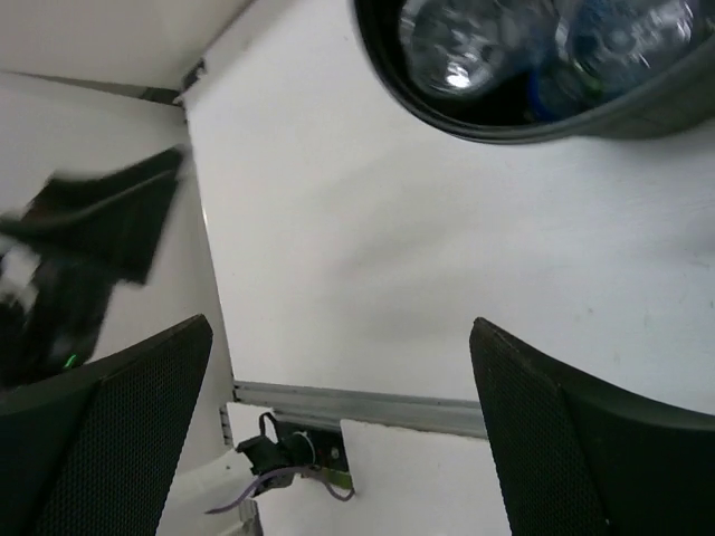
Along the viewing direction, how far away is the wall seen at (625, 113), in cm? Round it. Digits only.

19

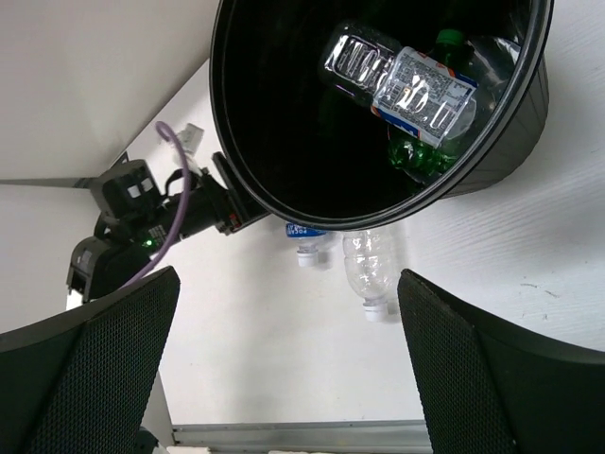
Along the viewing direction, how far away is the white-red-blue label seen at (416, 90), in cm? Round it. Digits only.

32

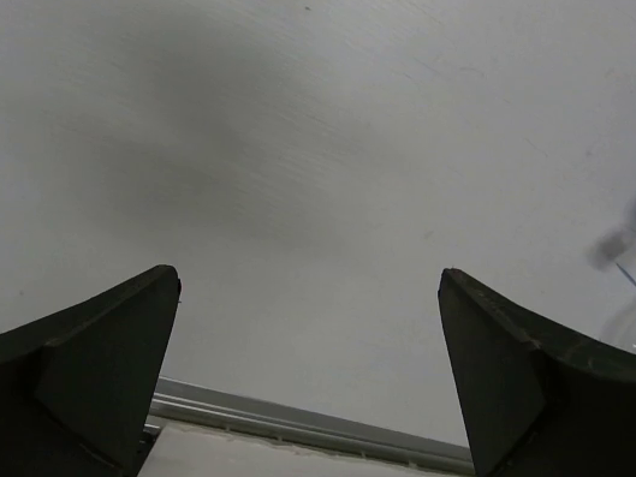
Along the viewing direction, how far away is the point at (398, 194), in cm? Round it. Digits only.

32

